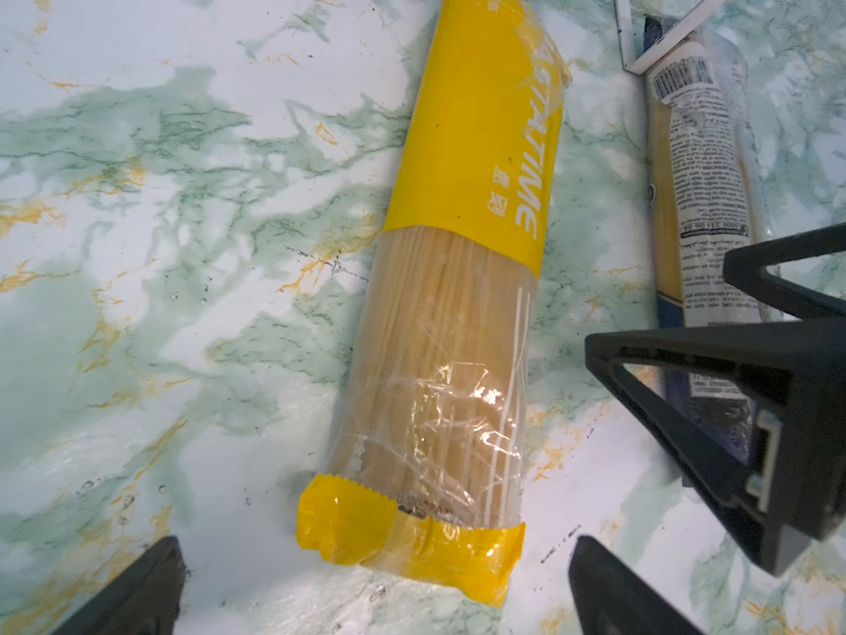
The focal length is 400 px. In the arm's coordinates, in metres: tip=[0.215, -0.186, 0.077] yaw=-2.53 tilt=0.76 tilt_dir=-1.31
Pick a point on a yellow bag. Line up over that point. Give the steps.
Yellow bag: at (452, 343)
Spot straight below the gripper: (330, 522)
Error right in the image ~ 0.042 m
Error up in the image ~ 0.058 m
Image right, in the arm's axes = (cos(yaw), sin(yaw)) = (cos(-2.53), sin(-2.53)) = (-0.819, -0.574)
Image up, in the arm's axes = (-sin(yaw), cos(yaw)) = (0.574, -0.819)
Move = error right * image right + error up * image up = 0.042 * (-0.819, -0.574) + 0.058 * (0.574, -0.819) = (-0.001, -0.072) m
New position = tip + move = (0.215, -0.186) + (-0.001, -0.072) = (0.214, -0.258) m
Length of the move = sqrt((-0.001)**2 + (-0.072)**2) = 0.072 m
Already lined up (within 0.02 m)? 0.072 >= 0.02, so no
